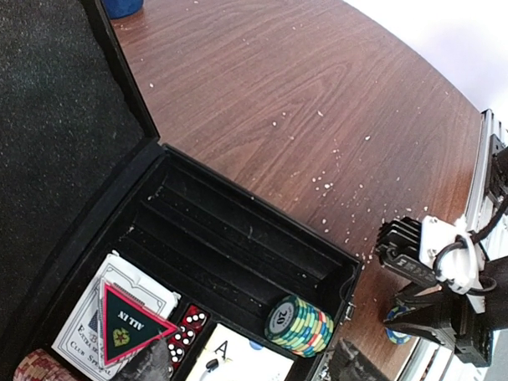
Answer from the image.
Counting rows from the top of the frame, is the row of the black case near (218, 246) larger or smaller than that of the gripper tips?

smaller

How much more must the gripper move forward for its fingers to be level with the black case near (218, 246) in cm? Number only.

13.7

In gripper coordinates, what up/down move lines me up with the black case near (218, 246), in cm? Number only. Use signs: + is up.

-3.8

